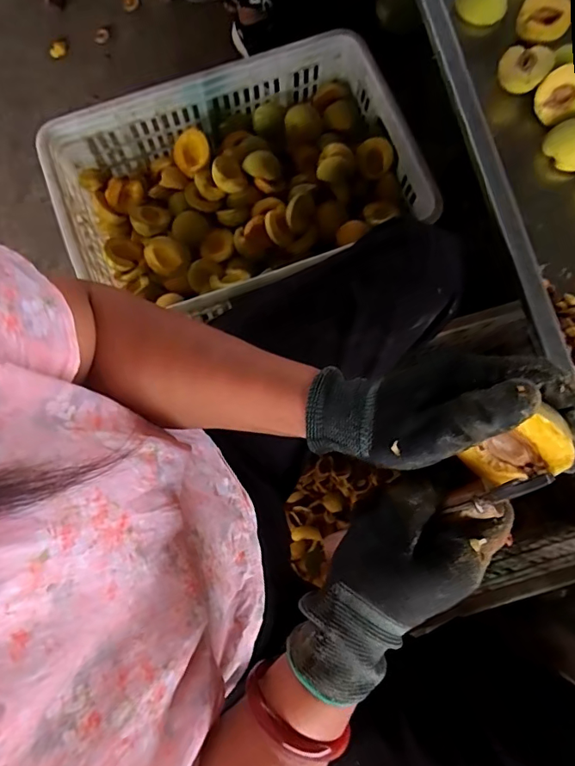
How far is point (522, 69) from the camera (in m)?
0.533
